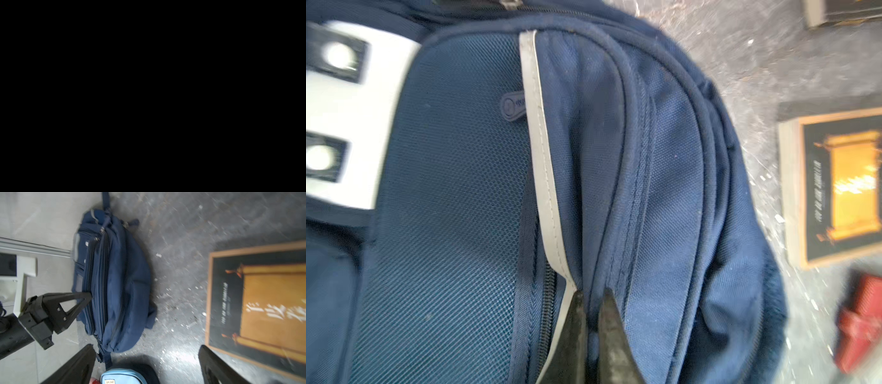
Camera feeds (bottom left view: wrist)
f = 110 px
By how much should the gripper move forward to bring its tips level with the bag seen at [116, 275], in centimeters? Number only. 15.2
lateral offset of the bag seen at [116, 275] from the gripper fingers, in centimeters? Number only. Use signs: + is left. +6.3
